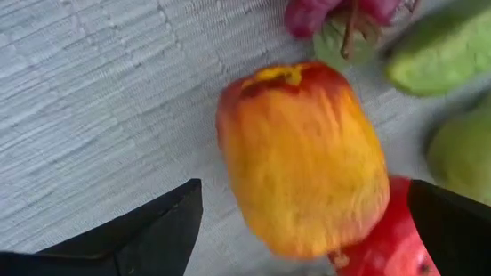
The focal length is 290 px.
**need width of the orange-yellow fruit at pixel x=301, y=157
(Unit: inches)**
I'd estimate 2.5 inches.

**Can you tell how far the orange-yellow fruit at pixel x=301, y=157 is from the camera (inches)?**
Maybe 4.1 inches.

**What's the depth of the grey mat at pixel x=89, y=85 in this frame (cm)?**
It's about 12.8 centimeters away.

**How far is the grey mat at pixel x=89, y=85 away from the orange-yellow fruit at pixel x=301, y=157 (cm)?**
Around 10.0 centimeters.

